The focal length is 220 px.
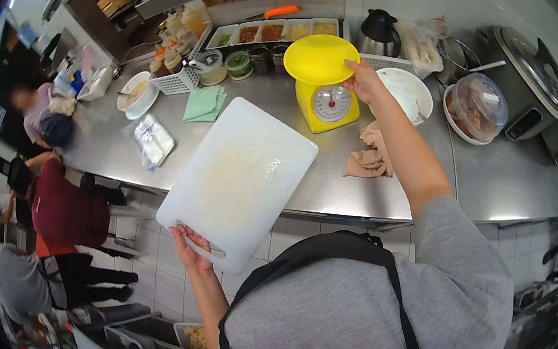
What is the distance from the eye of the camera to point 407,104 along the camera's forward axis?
1.491 feet

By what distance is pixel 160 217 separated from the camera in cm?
38.9

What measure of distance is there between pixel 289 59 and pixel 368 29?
28.9 centimetres

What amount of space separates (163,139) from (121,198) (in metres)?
1.556

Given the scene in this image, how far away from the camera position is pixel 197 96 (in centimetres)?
64.3

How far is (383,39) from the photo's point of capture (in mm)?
469

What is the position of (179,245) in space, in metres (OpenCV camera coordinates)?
(-0.194, 0.138, 0.370)

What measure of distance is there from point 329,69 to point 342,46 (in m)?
0.071

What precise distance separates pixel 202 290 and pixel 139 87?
2.638ft

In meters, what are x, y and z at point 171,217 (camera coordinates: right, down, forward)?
(-0.220, 0.087, 0.392)

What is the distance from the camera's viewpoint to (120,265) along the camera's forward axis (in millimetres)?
1400

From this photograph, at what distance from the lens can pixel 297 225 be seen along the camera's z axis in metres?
1.302

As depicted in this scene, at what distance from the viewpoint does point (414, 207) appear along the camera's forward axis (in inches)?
11.19

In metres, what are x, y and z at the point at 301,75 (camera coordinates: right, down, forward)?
(0.047, -0.208, 0.414)

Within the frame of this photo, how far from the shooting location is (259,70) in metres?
0.645

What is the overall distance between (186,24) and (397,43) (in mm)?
693

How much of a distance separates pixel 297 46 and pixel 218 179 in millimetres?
333

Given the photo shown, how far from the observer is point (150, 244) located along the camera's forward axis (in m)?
1.424
